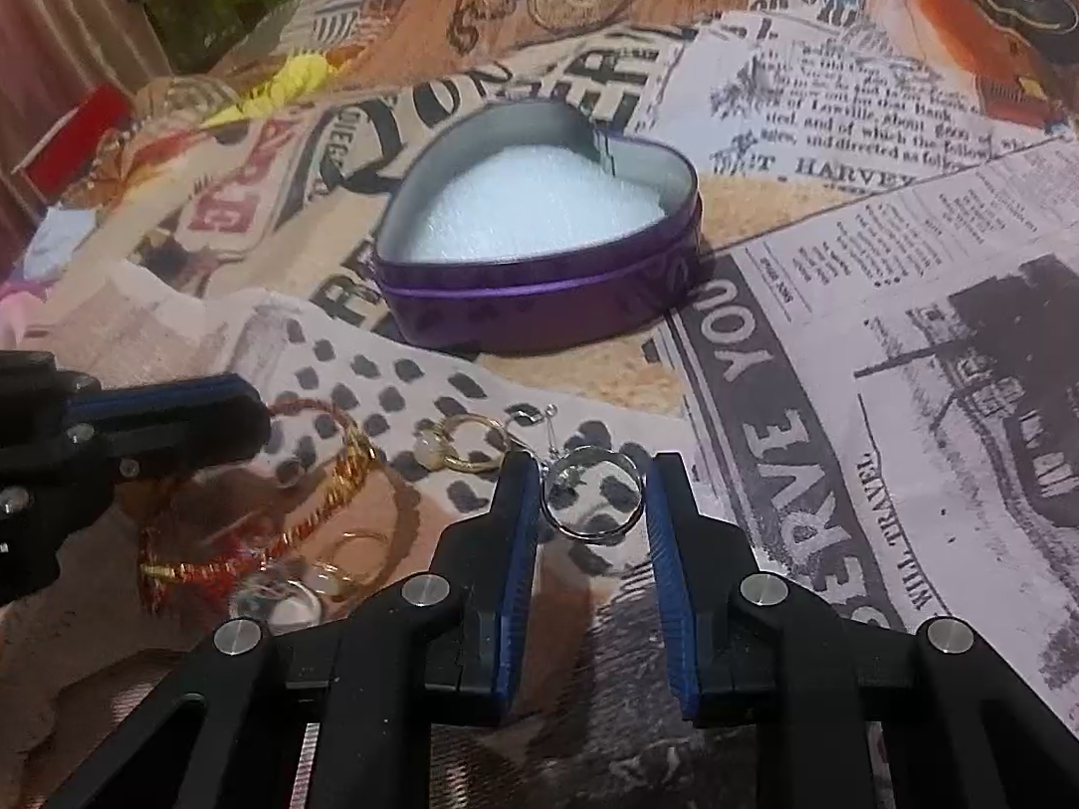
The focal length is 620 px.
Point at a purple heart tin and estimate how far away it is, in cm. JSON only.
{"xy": [599, 291], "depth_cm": 17.2}
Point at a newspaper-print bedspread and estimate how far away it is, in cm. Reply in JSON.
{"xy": [970, 367], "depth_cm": 14.7}
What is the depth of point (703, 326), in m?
0.179
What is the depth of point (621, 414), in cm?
16.3
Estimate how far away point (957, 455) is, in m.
0.132
